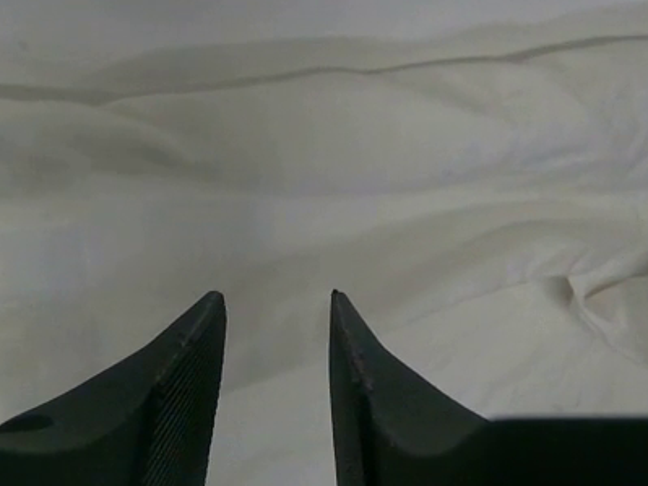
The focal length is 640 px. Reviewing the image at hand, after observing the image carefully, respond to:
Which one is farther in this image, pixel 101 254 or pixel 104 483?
pixel 101 254

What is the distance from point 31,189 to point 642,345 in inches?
12.33

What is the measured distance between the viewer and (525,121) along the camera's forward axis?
0.258 meters

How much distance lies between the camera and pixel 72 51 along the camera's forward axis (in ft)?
0.561

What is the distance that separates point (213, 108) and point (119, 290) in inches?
2.56

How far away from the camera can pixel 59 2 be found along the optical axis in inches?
6.51

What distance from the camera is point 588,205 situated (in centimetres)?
29.3

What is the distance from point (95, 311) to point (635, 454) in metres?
0.189

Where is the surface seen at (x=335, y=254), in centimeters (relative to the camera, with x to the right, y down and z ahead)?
(0.4, 0.4, 23.6)

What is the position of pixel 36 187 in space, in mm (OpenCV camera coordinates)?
(-82, -16, 179)

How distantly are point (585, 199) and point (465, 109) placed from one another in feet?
0.285

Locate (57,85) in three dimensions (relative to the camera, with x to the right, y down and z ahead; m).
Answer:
(-0.074, -0.044, 0.172)

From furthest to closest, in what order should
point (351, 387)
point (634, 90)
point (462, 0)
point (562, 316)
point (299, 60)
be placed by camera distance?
point (562, 316) → point (634, 90) → point (462, 0) → point (299, 60) → point (351, 387)

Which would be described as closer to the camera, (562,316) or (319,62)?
(319,62)

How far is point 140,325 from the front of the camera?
20.9cm

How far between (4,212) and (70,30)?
0.054 m

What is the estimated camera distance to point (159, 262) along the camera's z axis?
20.5 cm

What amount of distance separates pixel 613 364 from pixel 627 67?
6.25 inches

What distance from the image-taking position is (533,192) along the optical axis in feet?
0.897

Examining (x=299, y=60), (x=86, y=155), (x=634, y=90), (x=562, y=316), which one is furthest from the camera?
(x=562, y=316)

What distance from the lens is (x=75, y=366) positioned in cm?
20.3

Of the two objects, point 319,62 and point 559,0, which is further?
point 559,0

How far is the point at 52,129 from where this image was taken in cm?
17.6
